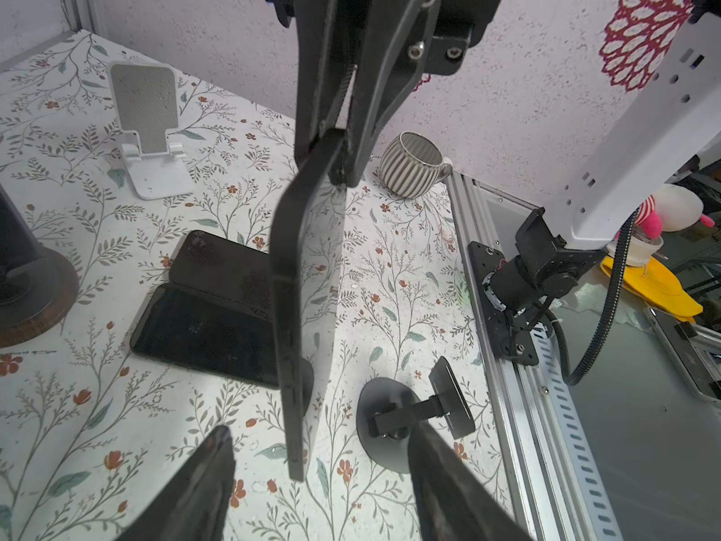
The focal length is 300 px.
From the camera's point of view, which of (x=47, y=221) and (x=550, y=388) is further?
(x=550, y=388)

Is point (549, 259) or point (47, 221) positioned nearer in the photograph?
point (47, 221)

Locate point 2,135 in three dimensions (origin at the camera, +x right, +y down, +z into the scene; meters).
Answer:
(-0.410, -0.146, 0.299)

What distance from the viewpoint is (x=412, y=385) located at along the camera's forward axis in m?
0.357

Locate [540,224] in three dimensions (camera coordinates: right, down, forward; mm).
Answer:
(218, -53, 399)

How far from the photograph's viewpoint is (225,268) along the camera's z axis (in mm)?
322

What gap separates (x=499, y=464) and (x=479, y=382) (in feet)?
0.274

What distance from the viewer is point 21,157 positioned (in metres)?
0.295

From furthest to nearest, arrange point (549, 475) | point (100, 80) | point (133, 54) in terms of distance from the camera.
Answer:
point (133, 54), point (100, 80), point (549, 475)

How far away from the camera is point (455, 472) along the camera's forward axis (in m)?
0.072

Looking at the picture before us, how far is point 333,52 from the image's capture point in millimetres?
102

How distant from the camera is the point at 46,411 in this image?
0.666ft

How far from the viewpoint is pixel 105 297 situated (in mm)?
262

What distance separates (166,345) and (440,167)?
46.2 centimetres

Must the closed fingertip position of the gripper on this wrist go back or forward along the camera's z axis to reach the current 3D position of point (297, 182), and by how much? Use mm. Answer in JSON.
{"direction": "back", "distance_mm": 18}

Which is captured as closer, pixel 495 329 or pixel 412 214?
pixel 495 329

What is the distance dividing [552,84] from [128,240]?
70.9cm

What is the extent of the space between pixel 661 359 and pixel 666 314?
0.442 ft

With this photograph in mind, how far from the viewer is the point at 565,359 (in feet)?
1.590

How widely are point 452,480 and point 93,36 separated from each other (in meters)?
0.734

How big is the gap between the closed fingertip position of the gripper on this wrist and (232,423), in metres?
0.206

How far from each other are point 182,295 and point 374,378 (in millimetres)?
218

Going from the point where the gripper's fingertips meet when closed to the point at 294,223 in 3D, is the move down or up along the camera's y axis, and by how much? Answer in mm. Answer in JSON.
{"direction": "up", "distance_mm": 60}

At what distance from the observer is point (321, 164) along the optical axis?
86 mm

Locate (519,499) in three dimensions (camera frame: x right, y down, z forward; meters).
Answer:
(0.163, 0.224, 0.340)

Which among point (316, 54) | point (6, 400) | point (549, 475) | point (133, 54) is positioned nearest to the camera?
point (316, 54)

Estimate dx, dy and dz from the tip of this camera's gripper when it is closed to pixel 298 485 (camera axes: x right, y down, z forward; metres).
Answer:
(-0.042, 0.121, 0.160)
